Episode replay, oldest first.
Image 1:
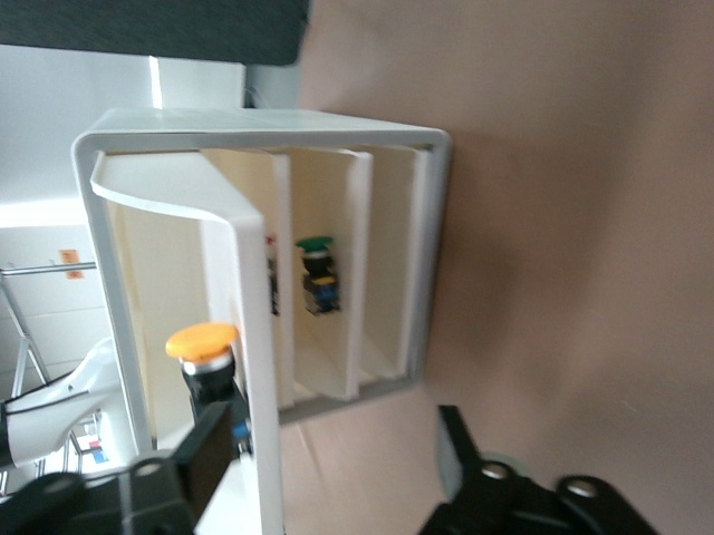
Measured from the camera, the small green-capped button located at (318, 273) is 17 in away.
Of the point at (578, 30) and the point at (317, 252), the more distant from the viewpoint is the point at (317, 252).
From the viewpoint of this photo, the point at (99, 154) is 11 in away.
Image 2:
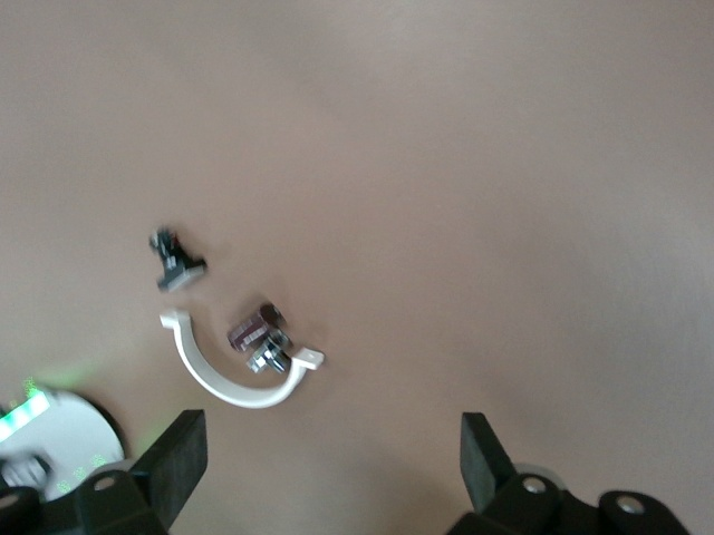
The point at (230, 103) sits 16 in from the camera.
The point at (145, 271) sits 20 in from the camera.
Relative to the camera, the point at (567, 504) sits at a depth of 4 in.
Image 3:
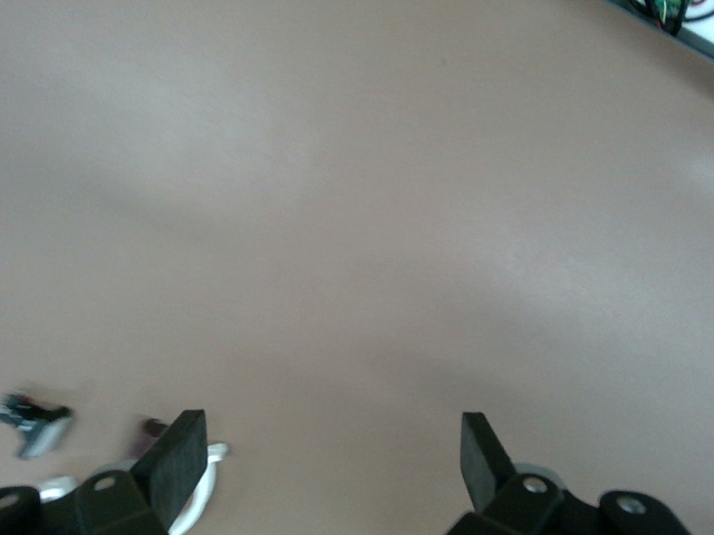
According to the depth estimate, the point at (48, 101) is 16 in from the camera.
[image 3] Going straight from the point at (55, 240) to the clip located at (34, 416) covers 7 in.
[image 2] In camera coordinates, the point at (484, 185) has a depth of 15 in.
